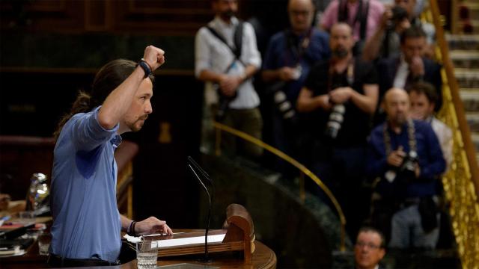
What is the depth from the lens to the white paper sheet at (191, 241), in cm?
717.2
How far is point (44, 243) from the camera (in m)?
9.312
